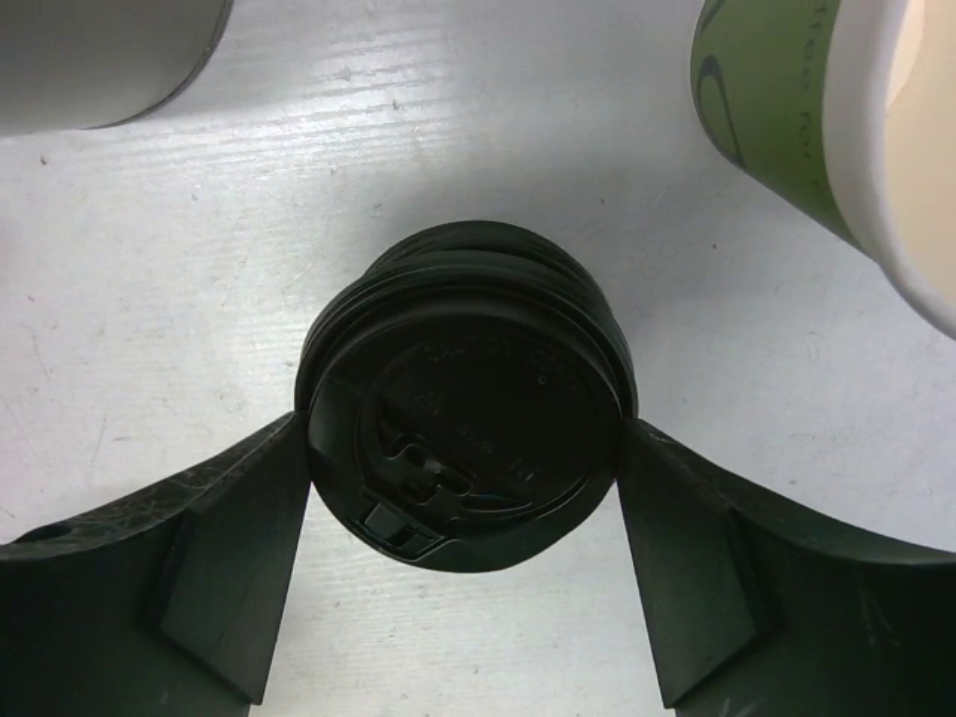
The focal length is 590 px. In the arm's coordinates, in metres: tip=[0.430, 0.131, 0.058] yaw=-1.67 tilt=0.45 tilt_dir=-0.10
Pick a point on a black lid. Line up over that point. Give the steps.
Black lid: at (466, 392)
Spot straight below the gripper: (463, 430)
Gap right in the picture ≈ 0.000 m
Gap up in the picture ≈ 0.016 m
Picture right, in the arm's axes = (cos(yaw), sin(yaw)) = (cos(-1.67), sin(-1.67)) = (-0.099, -0.995)
Picture up, in the arm's axes = (-sin(yaw), cos(yaw)) = (0.995, -0.099)
Move = gap right · picture right + gap up · picture up = 0.000 · (-0.099, -0.995) + 0.016 · (0.995, -0.099) = (0.016, -0.002) m
Goal = tip + move = (0.430, 0.131) + (0.016, -0.002) = (0.446, 0.129) m
Distance to move = √(0.016² + (-0.002)²) = 0.016 m
Lined up already (within 0.02 m)? 0.016 < 0.02, so yes
